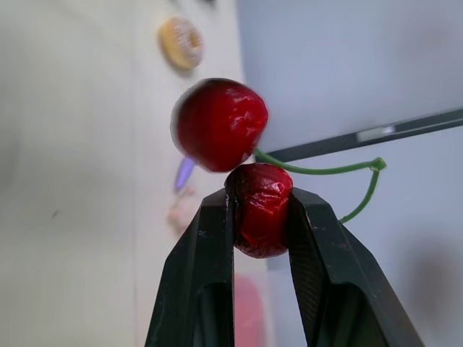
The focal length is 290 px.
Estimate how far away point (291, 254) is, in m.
0.085
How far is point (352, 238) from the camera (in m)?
0.068
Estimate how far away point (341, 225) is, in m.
0.072
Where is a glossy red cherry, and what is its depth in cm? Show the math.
Pixel: (219, 117)
Edges: (195, 161), (240, 84)
Apparent size = √((240 - 195)² + (161 - 84)²) = 89 px
Real size ≈ 2.7 cm
Depth = focal length · real size / apparent size = 290 · 2.7 / 89 = 8.8 cm
